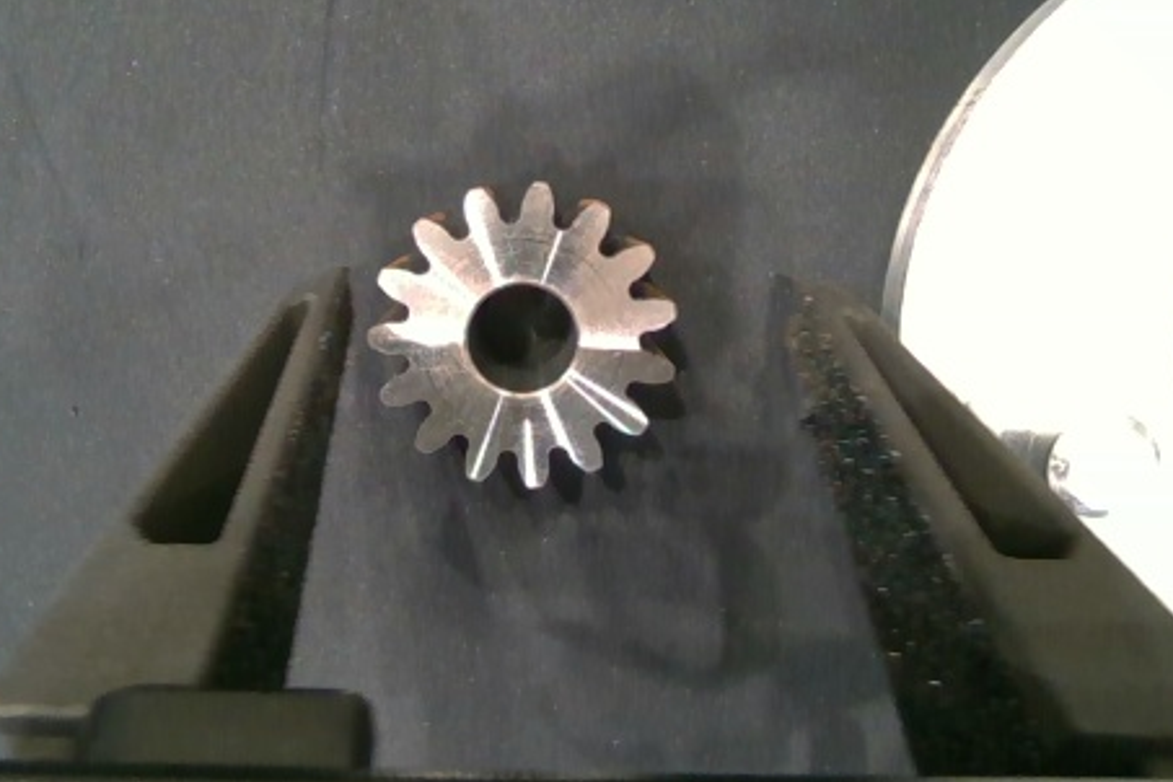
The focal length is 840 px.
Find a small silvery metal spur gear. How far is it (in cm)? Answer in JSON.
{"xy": [537, 353], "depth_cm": 12.7}
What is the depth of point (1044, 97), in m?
0.12
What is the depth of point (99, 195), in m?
0.14
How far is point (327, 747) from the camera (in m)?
0.06
